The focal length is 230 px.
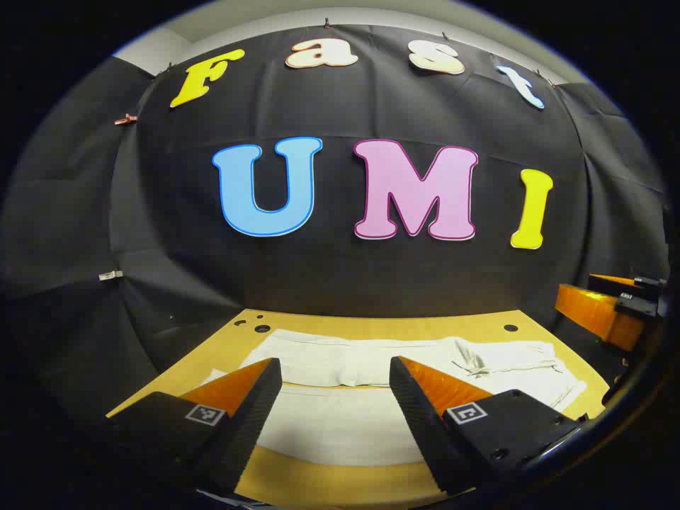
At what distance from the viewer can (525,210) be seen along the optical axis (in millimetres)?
537

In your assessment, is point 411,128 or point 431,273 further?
point 431,273

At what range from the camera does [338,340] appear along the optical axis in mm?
615

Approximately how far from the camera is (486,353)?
1.524 feet

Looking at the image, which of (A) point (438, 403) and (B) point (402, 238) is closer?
(A) point (438, 403)

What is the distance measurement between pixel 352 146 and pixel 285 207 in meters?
0.261

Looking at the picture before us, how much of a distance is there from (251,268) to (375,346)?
0.471 meters

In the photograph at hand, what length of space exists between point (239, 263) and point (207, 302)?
0.273 meters

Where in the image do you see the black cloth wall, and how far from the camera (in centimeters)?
(334, 270), 67.1 centimeters

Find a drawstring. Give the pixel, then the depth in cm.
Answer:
[478,372], 39.8 cm

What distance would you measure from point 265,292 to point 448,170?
0.724 meters

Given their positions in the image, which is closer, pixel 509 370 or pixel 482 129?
pixel 509 370

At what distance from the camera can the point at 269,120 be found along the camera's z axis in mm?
515

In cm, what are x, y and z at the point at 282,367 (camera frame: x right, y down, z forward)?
(-14.1, 31.5, 48.4)

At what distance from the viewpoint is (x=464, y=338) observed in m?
0.577

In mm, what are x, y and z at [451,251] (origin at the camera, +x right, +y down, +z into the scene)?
(331, -12, 615)

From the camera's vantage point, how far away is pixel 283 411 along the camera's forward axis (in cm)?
33.0

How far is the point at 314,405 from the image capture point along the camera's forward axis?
356 mm

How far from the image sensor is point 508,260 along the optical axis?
1.986 feet

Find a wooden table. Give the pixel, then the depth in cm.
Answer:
[376, 327], 70.0 cm
